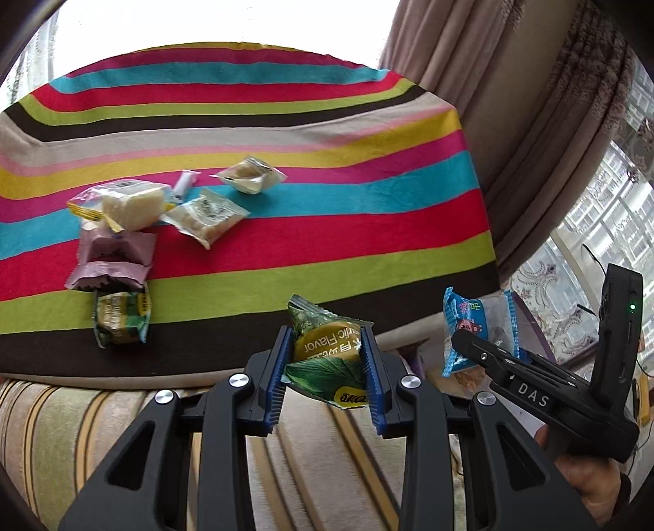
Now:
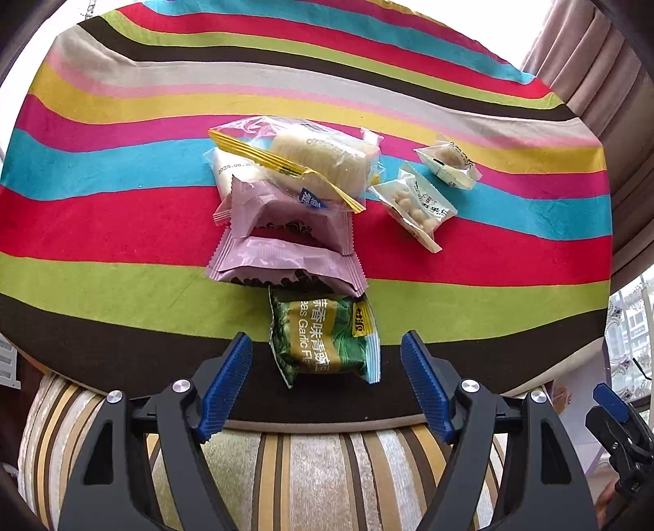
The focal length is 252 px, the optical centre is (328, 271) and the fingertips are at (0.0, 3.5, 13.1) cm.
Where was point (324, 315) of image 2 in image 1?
[119, 301]
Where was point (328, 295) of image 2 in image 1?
[126, 290]
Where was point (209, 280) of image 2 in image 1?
[74, 294]
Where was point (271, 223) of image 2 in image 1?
[103, 253]
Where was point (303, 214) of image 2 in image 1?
[116, 243]
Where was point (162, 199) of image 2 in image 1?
[55, 251]
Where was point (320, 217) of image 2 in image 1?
[124, 243]
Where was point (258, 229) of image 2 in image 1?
[96, 258]
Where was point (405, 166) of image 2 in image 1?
[203, 191]
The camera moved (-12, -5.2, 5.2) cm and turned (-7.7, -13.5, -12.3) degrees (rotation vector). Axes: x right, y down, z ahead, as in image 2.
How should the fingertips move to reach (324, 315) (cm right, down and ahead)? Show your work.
Same point in image 1: (119, 301)
Lens distortion: too large to triangulate
Estimated depth ≈ 12.6 cm
Right of the camera = (x - centre x) · depth / focal length = (324 - 328) · 12.6 / 252 = -0.2 cm
Down from the camera = (y - centre y) · depth / focal length = (315 - 271) · 12.6 / 252 = 2.2 cm
Offset = (right, down, depth) - fingertips = (-0.2, 2.2, 12.6) - (0.0, 3.5, 13.1) = (-0.2, -1.3, -0.5) cm
Between the fingers? maybe
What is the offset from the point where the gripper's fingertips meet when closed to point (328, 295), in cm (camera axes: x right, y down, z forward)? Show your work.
Same point in image 1: (126, 290)
Lens distortion: too large to triangulate
Estimated depth ≈ 13.6 cm
Right of the camera = (x - centre x) · depth / focal length = (328 - 328) · 13.6 / 252 = 0.0 cm
Down from the camera = (y - centre y) · depth / focal length = (295 - 271) · 13.6 / 252 = 1.3 cm
Offset = (right, down, depth) - fingertips = (0.0, 1.3, 13.6) - (0.0, 3.5, 13.1) = (0.0, -2.2, 0.5) cm
Between the fingers? no
